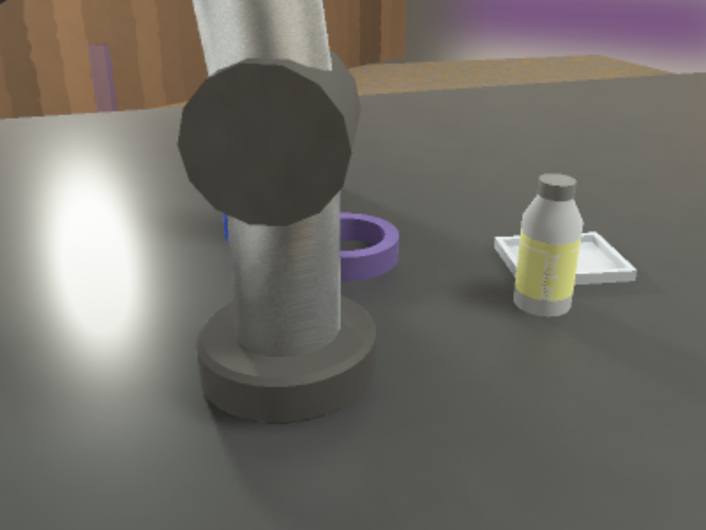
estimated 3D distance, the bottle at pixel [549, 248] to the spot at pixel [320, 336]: 202 mm
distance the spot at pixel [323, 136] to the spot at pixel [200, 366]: 185 mm
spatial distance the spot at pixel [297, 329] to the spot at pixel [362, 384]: 61 mm
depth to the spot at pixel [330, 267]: 431 mm
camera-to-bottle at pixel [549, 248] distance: 519 mm
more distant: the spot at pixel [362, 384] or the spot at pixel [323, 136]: the spot at pixel [362, 384]
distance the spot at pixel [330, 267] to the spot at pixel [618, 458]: 214 mm
